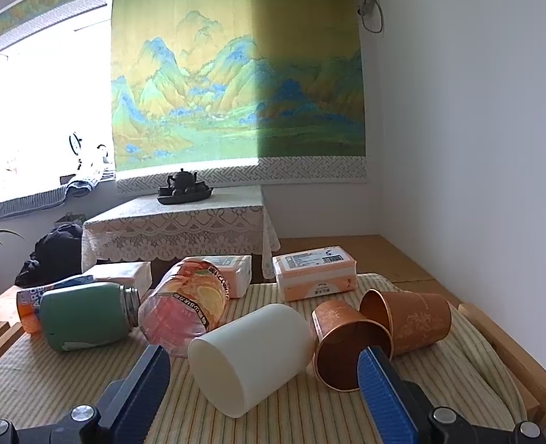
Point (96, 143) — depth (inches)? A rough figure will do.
91 inches.

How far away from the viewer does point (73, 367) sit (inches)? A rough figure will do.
11 inches.

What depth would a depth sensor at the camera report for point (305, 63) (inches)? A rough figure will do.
66 inches.

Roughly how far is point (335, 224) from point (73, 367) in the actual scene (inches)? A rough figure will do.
68 inches.

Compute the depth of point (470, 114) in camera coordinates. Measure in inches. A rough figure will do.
37 inches.

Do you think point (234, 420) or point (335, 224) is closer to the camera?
Point (234, 420).

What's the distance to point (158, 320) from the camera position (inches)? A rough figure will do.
12 inches.

